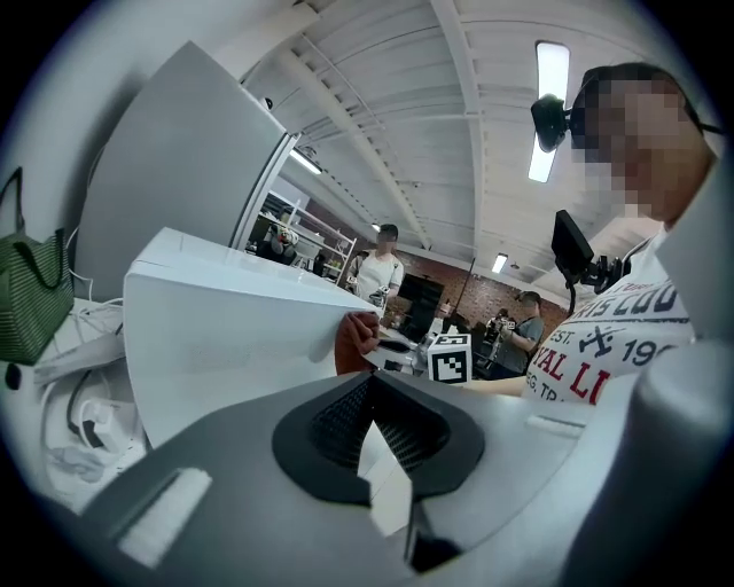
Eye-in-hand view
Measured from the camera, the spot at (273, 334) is 20 cm away.
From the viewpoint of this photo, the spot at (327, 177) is 332 cm away.
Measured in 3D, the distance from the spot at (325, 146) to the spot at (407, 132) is 148 cm.
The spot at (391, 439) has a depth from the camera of 9 cm.
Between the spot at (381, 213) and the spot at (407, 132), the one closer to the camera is the spot at (407, 132).
